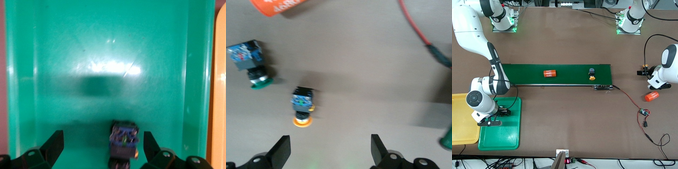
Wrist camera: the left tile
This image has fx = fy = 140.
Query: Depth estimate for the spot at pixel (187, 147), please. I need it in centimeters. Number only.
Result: 19.9
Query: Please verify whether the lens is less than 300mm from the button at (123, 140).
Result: Yep
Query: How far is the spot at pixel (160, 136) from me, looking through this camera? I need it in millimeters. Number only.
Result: 203
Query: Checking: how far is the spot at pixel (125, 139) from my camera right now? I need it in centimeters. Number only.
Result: 16.9
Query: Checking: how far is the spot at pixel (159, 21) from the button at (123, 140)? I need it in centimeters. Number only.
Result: 17.0
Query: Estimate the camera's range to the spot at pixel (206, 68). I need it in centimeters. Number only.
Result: 17.8
